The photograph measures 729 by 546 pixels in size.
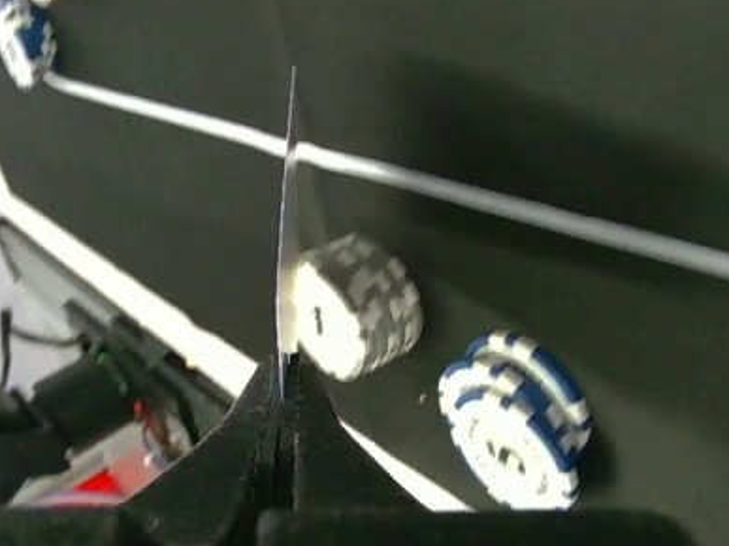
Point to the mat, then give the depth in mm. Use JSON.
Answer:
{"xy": [616, 51], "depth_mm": 136}

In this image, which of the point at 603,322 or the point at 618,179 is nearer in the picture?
the point at 618,179

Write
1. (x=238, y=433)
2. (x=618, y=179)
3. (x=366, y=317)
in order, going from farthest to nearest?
(x=366, y=317) > (x=618, y=179) > (x=238, y=433)

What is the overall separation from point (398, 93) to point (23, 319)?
71.2 cm

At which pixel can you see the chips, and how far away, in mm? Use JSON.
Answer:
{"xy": [356, 307], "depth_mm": 207}

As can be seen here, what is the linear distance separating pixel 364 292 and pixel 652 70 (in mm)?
101

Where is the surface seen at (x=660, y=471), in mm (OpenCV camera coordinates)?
(69, 47, 176)

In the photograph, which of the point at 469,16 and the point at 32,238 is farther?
the point at 32,238

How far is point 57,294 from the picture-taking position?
644 millimetres

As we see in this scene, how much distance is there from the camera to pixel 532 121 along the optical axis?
158 mm

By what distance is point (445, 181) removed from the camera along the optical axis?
187mm

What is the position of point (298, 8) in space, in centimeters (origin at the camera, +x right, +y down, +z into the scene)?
(-1.8, -7.1, 19.9)

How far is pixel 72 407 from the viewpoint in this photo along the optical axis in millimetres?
504

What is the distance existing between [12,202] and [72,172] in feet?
0.70

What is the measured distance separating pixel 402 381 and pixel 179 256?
6.15 inches

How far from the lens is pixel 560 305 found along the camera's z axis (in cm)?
17.7

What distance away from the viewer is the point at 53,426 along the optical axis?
1.599ft

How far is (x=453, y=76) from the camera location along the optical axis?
169mm

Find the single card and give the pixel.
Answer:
(287, 202)

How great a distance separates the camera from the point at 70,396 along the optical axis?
0.51 m
